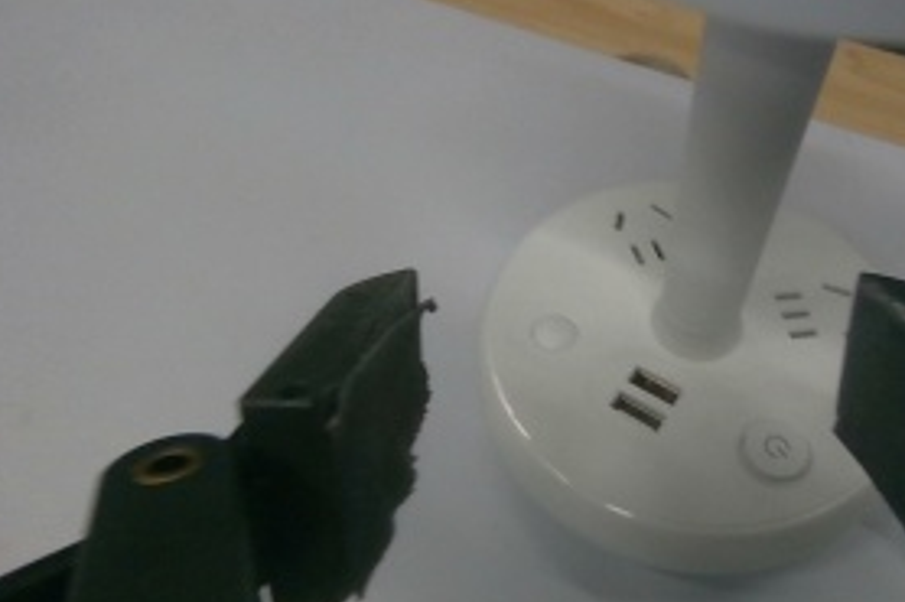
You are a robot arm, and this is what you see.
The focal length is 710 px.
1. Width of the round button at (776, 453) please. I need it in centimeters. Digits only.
1.5
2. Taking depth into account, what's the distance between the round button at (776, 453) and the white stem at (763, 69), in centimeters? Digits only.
9.1
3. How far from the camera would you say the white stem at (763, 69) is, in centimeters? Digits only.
12.0
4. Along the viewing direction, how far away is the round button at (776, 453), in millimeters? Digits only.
166
